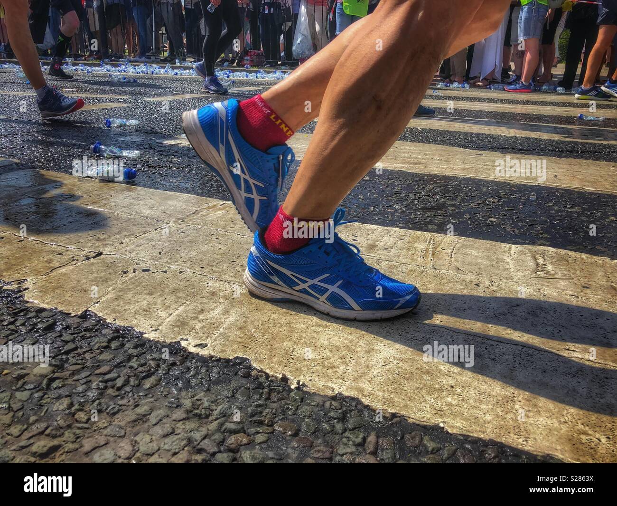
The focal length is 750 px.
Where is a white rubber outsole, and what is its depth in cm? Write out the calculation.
Location: (316, 303)
Opposite edges: (244, 283), (415, 308)
Apparent span = sqrt((415 - 244)^2 + (308 - 283)^2) = 173 px
True span ≈ 29.9 cm
Distance = focal length * true span / apparent span = 750 * 29.9 / 173 = 129.6 cm
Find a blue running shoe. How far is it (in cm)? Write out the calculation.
Location: (328, 279)
Opposite edges: (248, 261), (419, 300)
Apparent span = sqrt((419 - 248)^2 + (300 - 261)^2) = 175 px
True span ≈ 30.1 cm
Distance = focal length * true span / apparent span = 750 * 30.1 / 175 = 129.0 cm
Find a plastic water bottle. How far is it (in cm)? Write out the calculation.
Location: (109, 174)
Opposite edges: (79, 174), (136, 175)
Apparent span = sqrt((136 - 79)^2 + (175 - 174)^2) = 57 px
True span ≈ 15.4 cm
Distance = focal length * true span / apparent span = 750 * 15.4 / 57 = 202.6 cm
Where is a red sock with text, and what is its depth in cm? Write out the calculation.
Location: (287, 233)
Opposite edges: (265, 242), (329, 218)
Apparent span = sqrt((329 - 265)^2 + (242 - 218)^2) = 68 px
True span ≈ 11.6 cm
Distance = focal length * true span / apparent span = 750 * 11.6 / 68 = 127.9 cm
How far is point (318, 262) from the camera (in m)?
1.287
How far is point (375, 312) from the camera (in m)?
1.266
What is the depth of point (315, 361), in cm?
115.7
